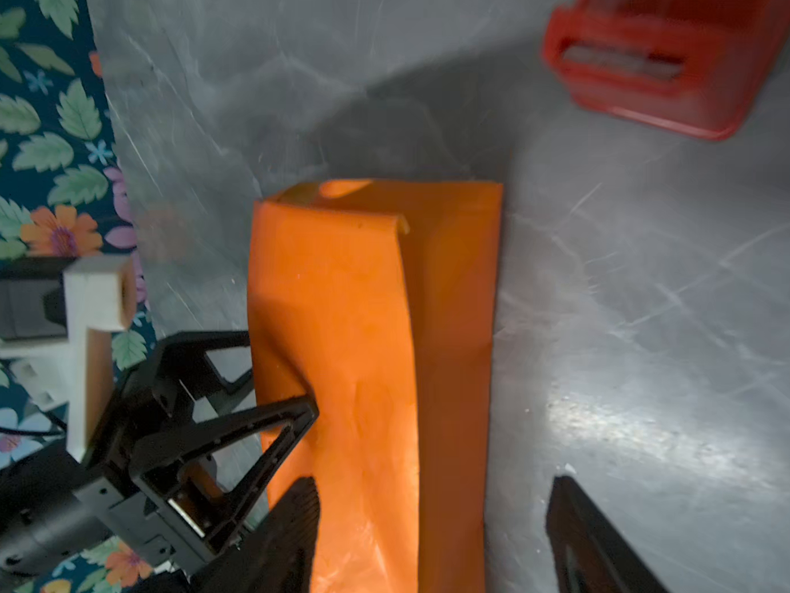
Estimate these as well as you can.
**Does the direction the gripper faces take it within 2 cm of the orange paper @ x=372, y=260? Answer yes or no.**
No.

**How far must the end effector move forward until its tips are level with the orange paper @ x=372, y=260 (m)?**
0.075 m from the fingertips.

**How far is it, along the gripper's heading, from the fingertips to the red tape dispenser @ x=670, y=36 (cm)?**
Around 4.4 cm to go.

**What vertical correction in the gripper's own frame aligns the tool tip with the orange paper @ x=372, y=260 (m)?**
The gripper should go 0.025 m up.

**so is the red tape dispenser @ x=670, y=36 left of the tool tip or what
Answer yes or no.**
No.

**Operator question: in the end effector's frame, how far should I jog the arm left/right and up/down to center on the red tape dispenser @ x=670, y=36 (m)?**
Go 0.059 m right and 0.094 m up.

